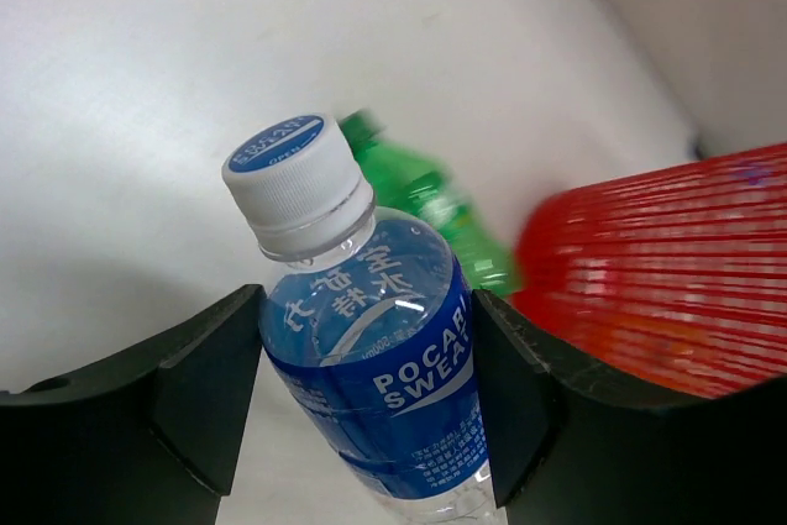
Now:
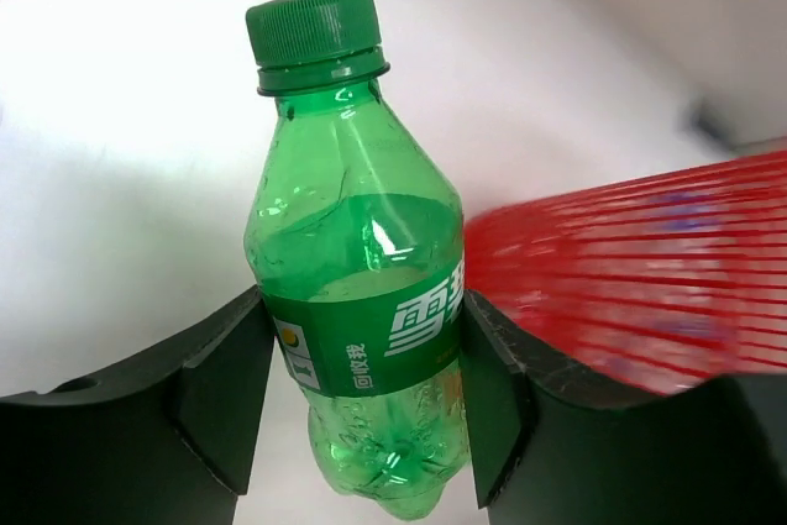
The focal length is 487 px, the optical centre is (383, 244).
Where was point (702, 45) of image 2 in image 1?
[703, 85]
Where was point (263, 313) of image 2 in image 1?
on the gripper
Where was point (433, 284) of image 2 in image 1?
moved
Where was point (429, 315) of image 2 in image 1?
moved
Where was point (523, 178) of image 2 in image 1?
[573, 171]
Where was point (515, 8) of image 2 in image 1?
[574, 35]
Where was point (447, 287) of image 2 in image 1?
moved
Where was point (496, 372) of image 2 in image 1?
on the gripper
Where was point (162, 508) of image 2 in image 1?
on the gripper
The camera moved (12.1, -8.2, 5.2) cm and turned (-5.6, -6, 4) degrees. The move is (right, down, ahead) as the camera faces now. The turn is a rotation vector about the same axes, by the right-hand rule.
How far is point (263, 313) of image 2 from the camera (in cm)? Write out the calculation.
Same point in image 1: it moves with the camera, so can't triangulate
Estimated depth ≈ 12.1 cm
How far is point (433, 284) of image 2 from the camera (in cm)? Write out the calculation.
Same point in image 1: it moved, so can't triangulate
Estimated depth ≈ 11.2 cm
